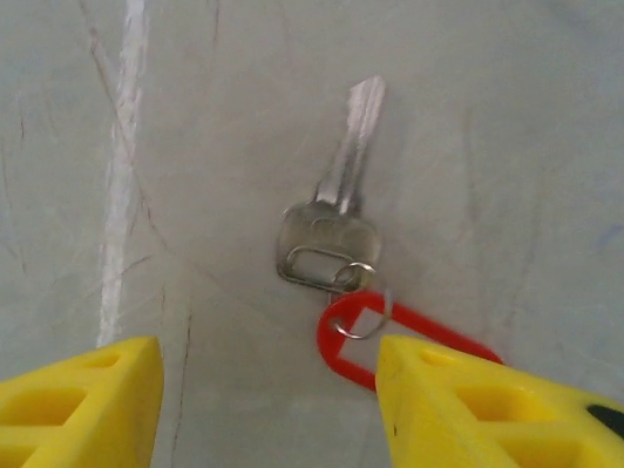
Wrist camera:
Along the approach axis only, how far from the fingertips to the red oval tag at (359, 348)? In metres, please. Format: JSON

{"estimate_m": 0.017}

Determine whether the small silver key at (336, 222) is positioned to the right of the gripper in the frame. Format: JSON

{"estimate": true}

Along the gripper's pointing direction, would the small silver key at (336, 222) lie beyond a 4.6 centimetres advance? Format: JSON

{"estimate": false}

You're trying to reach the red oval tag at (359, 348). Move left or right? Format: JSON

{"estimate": "right"}

